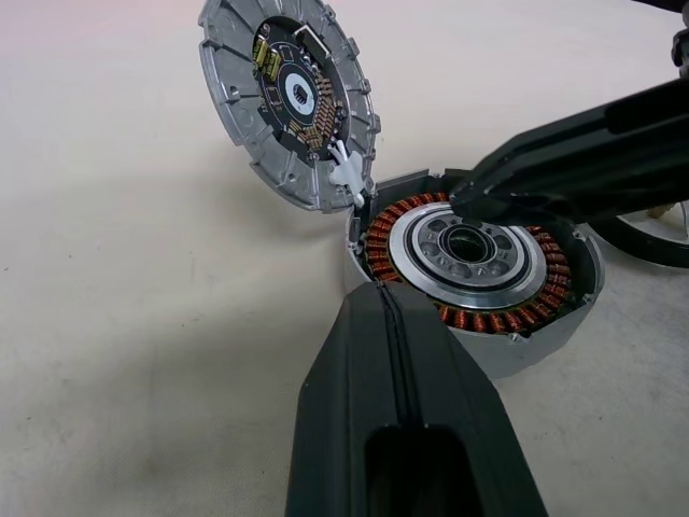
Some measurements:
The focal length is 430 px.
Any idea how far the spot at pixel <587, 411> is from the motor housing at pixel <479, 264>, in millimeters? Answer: 61 mm
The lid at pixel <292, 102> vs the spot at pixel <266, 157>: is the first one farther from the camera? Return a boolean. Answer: true
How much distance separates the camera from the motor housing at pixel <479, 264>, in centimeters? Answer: 15.5 cm
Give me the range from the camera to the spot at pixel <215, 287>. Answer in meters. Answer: 0.175 m
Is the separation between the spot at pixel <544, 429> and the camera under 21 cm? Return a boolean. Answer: true
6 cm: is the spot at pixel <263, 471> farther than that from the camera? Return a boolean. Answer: true
